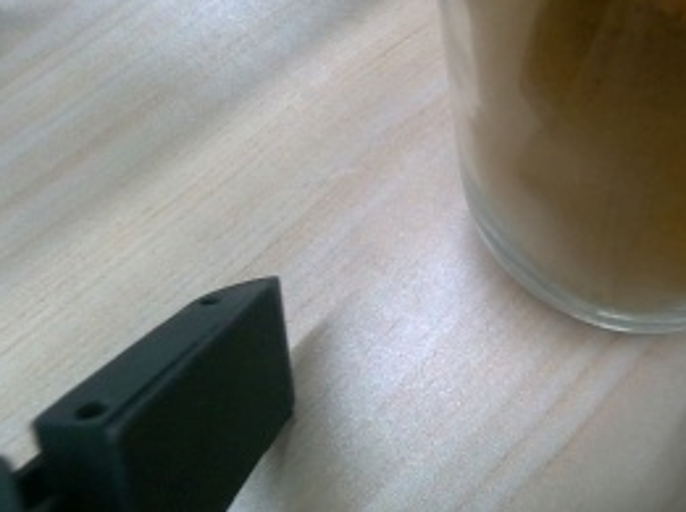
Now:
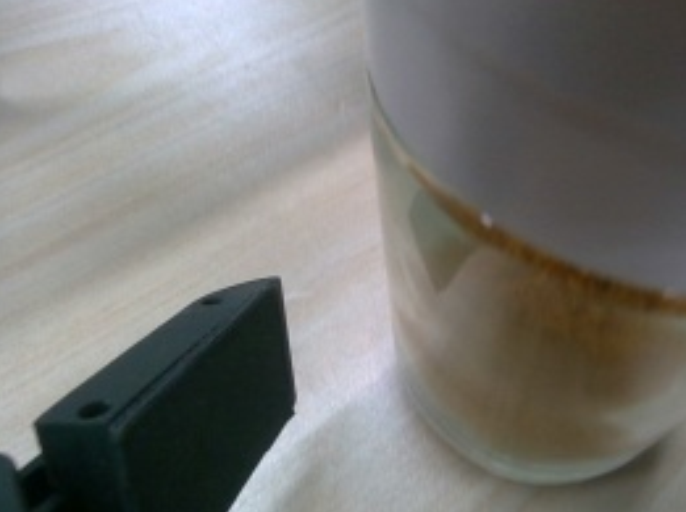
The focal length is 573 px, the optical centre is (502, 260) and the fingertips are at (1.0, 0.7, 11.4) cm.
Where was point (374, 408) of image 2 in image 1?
[451, 280]
